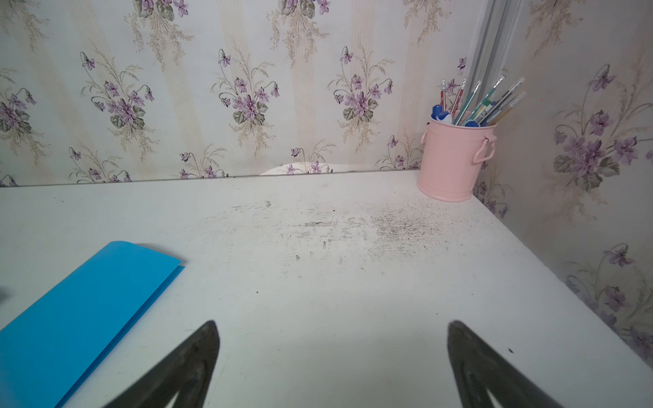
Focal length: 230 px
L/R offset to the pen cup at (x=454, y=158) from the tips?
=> right 19.7 cm
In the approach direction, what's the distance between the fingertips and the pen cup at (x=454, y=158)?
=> ~29.4 cm
